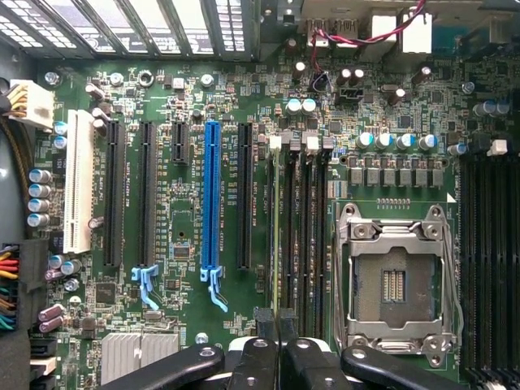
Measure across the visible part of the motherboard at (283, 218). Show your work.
Physical size ≈ 27.0 cm
Endpoints: (30, 223), (460, 215)
Size in the image = √((460 - 30)² + (223 - 215)²) = 430 px
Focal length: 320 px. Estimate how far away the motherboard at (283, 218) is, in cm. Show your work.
Depth = focal length · physical size / size in the image = 320 · 27.0 / 430 = 20.1 cm
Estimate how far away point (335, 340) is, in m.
0.200
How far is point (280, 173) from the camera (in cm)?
20.3
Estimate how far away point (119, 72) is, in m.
0.206
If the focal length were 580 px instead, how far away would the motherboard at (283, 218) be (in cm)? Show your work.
Depth = focal length · physical size / size in the image = 580 · 27.0 / 430 = 36.4 cm
